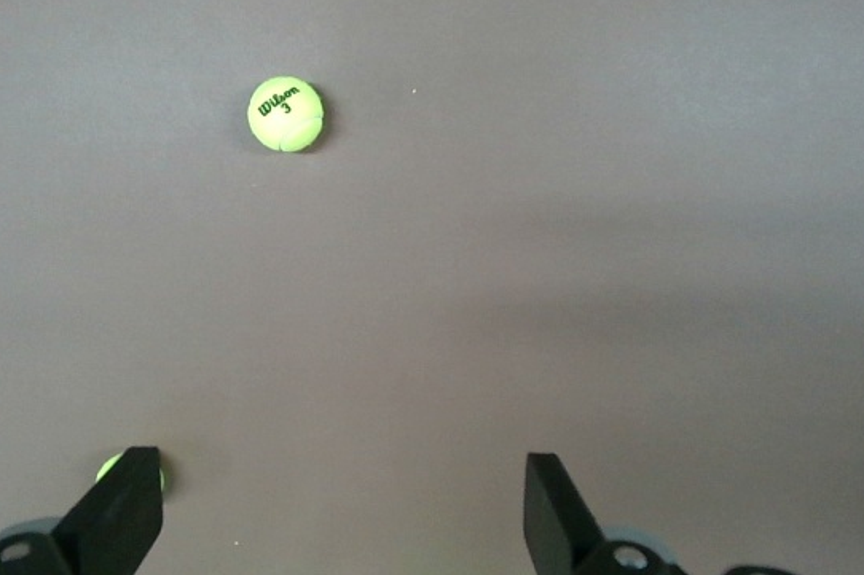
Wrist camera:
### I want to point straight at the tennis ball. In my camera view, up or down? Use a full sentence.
Going by the hand-eye camera, the hand must shift toward the tennis ball up.

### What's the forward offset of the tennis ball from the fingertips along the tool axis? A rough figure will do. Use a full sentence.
The remaining forward travel before the fingers are even with the tennis ball is 16 in.

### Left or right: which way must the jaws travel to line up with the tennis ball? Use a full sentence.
The side of the gripper that the tennis ball is on is the left.

